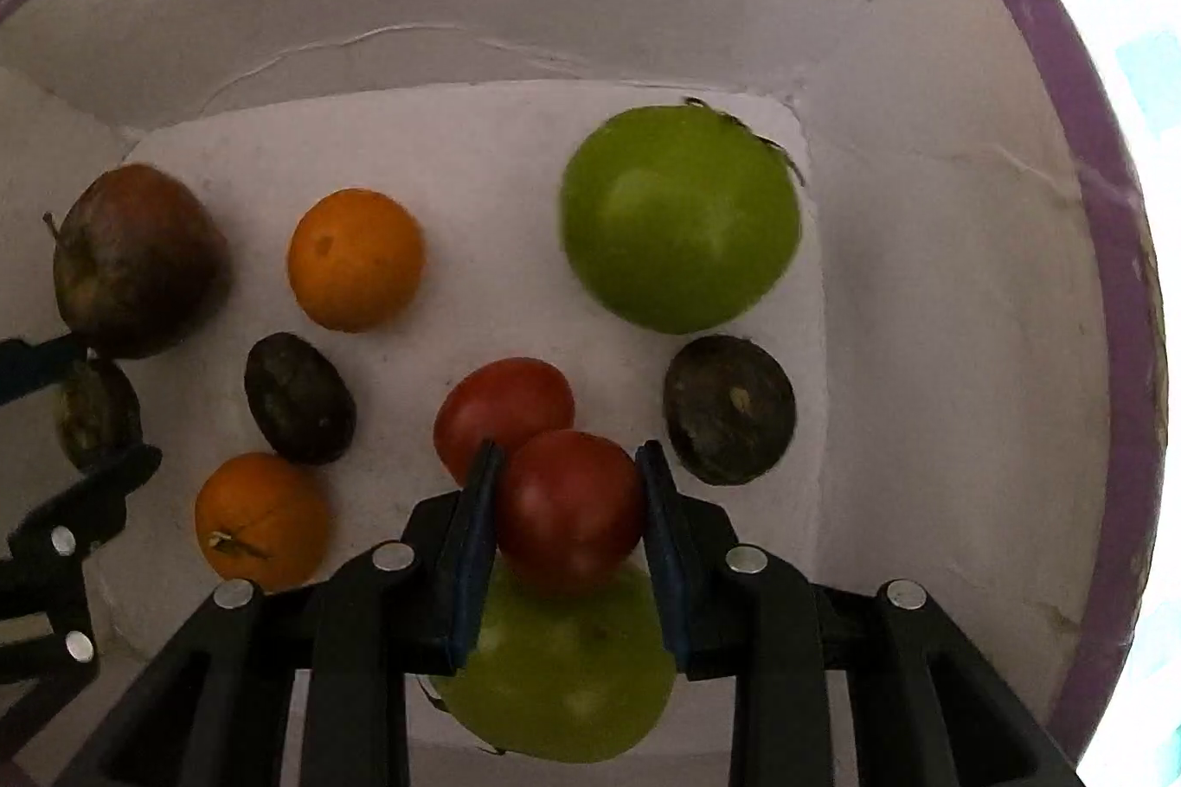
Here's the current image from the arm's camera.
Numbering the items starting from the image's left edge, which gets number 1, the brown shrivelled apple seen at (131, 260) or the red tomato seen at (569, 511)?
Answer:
the brown shrivelled apple
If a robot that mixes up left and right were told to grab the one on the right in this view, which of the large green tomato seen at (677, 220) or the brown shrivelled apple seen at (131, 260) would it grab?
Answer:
the brown shrivelled apple
